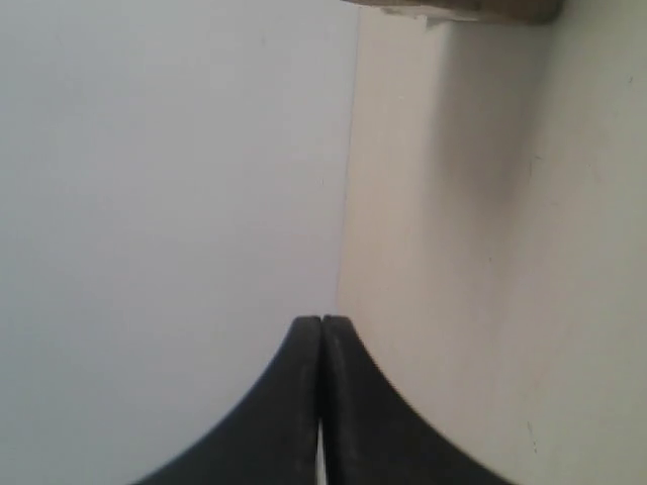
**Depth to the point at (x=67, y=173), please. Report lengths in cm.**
60.1

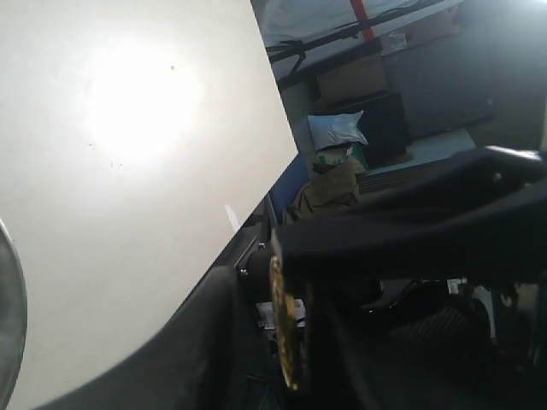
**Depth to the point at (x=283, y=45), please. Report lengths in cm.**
203.5

